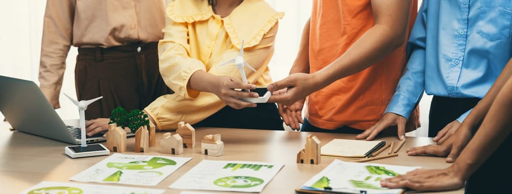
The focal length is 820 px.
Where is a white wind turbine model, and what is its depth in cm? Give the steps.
Location: (241, 67)
Edges: (236, 56), (263, 102)
Size in pixels = √((263 − 236)² + (102 − 56)²) = 53 px
Physical size ≈ 18.8 cm
Distance = focal length × physical size / size in pixels = 820 × 18.8 / 53 = 290.9 cm
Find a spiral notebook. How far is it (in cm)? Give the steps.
Location: (351, 148)
Edges: (321, 149), (385, 144)
Size in pixels = √((385 − 321)² + (149 − 144)²) = 64 px
Physical size ≈ 21.9 cm
Distance = focal length × physical size / size in pixels = 820 × 21.9 / 64 = 280.6 cm
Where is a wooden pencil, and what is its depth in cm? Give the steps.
Location: (376, 158)
Edges: (354, 161), (397, 154)
Size in pixels = √((397 − 354)² + (161 − 154)²) = 44 px
Physical size ≈ 14.3 cm
Distance = focal length × physical size / size in pixels = 820 × 14.3 / 44 = 266.5 cm
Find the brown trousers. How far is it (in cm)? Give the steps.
Location: (119, 77)
Edges: (76, 84), (158, 72)
Size in pixels = √((158 − 76)² + (84 − 72)²) = 83 px
Physical size ≈ 37.4 cm
Distance = focal length × physical size / size in pixels = 820 × 37.4 / 83 = 369.5 cm
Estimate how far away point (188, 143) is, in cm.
284.9
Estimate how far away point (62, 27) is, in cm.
360.7
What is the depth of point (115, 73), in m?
3.625
